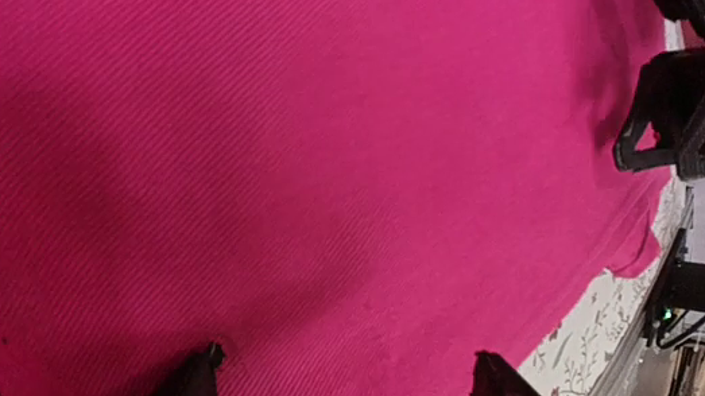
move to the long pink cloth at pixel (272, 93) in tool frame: 0.6 in to the left, 2.1 in up, 1.4 in forward
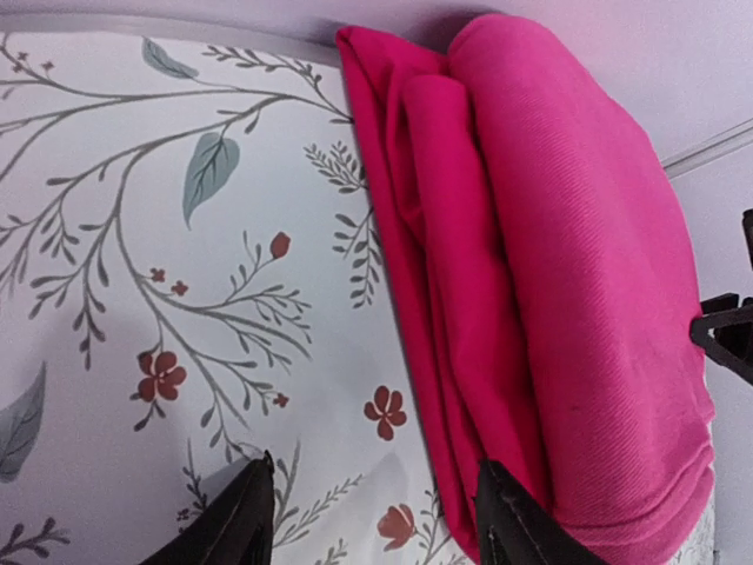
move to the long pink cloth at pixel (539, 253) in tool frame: 2.1 in to the right, 1.6 in up, 2.0 in forward
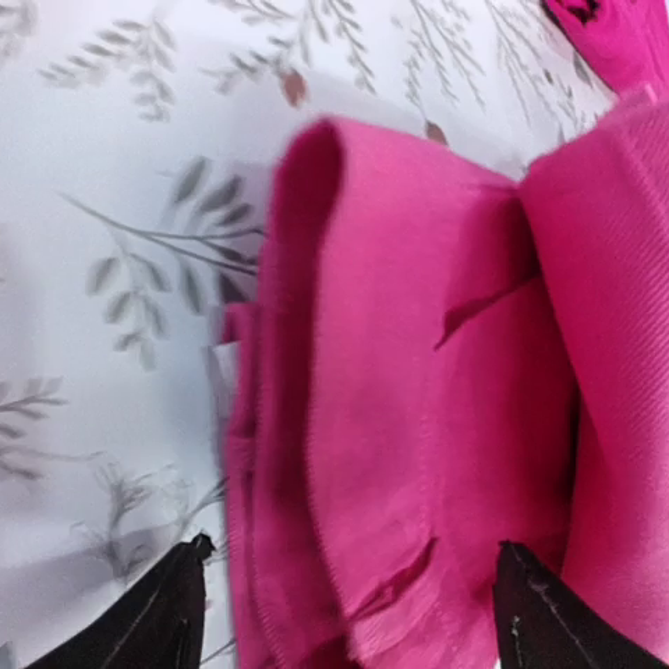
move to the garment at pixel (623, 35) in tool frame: 6.0 in to the right, 5.9 in up, 7.4 in forward
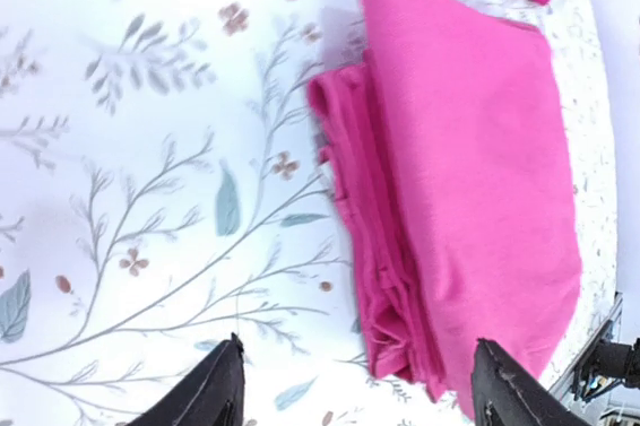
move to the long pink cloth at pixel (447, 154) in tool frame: 1.8 in to the right, 0.4 in up, 4.5 in forward
